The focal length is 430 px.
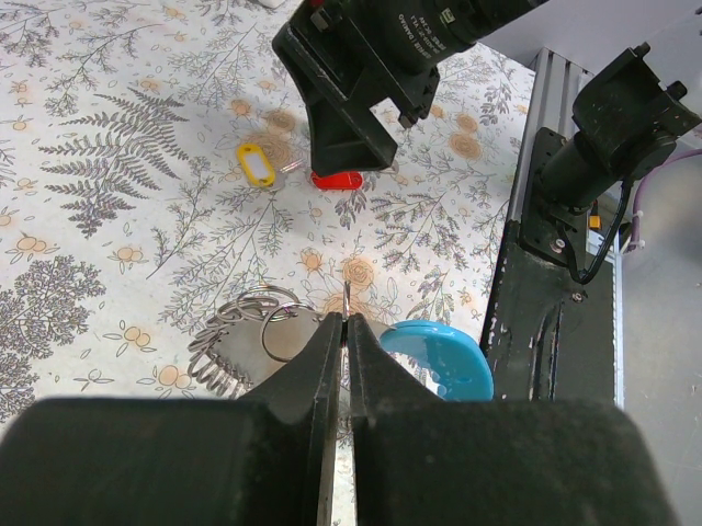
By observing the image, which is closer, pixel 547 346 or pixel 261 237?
pixel 261 237

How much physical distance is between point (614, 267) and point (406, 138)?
0.25m

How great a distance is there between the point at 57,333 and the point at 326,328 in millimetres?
217

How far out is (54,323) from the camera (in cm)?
25.9

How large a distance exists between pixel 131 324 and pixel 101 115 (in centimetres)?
18.9

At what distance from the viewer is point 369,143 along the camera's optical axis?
25.8 centimetres

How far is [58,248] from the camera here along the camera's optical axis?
0.28m

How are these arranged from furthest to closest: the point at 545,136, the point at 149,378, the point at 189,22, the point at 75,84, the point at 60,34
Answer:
the point at 545,136 > the point at 189,22 > the point at 60,34 > the point at 75,84 > the point at 149,378

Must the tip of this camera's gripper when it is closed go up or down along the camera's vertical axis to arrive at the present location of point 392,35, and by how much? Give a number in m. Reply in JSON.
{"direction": "up", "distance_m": 0.147}

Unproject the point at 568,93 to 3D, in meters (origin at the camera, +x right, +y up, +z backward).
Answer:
(0.303, 0.246, -0.594)

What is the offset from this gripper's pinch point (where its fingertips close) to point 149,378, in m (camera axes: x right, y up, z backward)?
(-0.122, -0.049, -0.111)

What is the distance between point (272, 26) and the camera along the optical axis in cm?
47.4

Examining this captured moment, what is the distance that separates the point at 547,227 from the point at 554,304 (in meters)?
0.09

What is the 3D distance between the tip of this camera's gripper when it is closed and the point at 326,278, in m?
0.18

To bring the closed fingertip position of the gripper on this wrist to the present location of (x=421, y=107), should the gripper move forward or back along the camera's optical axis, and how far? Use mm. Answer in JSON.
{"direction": "forward", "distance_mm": 115}

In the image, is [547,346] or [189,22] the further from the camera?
[189,22]

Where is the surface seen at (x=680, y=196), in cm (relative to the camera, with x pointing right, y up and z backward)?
(41.6, 9.1, -53.6)

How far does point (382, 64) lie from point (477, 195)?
228mm

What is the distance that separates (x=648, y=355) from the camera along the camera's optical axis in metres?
0.39

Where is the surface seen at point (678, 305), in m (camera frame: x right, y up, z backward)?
(0.333, -0.038, -0.432)

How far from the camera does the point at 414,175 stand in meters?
0.42

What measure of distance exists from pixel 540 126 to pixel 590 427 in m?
0.57

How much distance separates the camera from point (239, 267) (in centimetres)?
31.5

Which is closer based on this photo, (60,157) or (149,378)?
(149,378)

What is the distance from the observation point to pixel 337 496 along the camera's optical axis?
0.26m

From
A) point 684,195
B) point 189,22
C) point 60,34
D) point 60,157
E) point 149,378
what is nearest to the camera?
point 149,378

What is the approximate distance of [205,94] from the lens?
392 mm
